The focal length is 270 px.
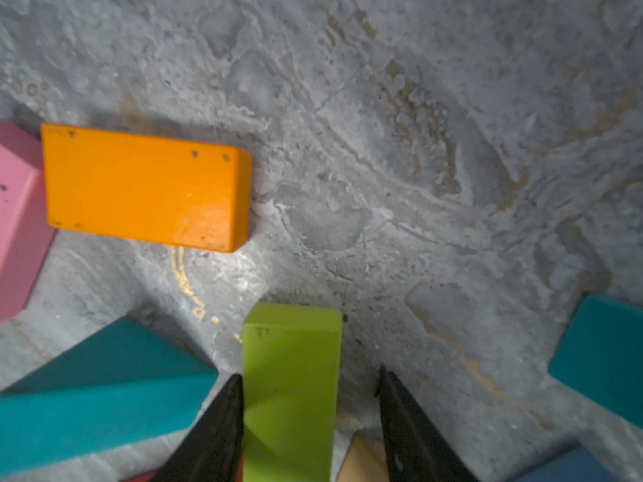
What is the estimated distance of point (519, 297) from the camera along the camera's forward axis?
9.1cm

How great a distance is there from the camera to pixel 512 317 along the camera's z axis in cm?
9.2

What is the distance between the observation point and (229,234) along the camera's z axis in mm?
78

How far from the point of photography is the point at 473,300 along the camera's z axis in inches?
3.60

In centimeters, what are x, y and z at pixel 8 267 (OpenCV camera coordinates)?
(-10.4, 0.8, 8.7)

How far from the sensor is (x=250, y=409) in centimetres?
8.1

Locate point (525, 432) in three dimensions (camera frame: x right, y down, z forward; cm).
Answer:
(7.2, 6.3, 9.9)

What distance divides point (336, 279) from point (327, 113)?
4.9 cm

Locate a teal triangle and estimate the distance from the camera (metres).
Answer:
(99, 388), 0.073 metres

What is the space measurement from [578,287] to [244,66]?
124mm

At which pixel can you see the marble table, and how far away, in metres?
(441, 167), 0.084 metres

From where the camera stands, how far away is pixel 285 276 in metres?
0.092

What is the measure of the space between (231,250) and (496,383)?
0.099 m

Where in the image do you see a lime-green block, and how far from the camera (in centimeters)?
(290, 366), 7.8 centimeters

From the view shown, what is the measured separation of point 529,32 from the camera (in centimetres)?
7.7

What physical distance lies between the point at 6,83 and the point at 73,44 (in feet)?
0.087

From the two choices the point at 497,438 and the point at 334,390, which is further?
the point at 497,438

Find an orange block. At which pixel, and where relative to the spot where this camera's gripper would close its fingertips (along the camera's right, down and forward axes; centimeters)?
(144, 187), offset (-4.9, -6.3, -2.0)

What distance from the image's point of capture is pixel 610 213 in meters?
0.085
